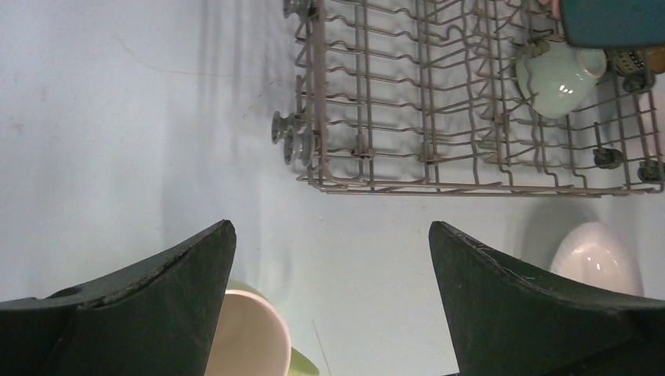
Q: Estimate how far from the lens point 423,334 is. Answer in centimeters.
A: About 36.8 cm.
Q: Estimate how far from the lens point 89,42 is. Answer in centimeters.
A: About 28.3 cm.
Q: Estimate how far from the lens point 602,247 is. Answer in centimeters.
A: About 45.4 cm.
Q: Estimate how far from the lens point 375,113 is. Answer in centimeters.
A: About 37.5 cm.
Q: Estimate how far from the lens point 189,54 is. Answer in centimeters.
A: About 31.1 cm.
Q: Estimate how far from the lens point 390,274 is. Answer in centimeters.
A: About 36.1 cm.
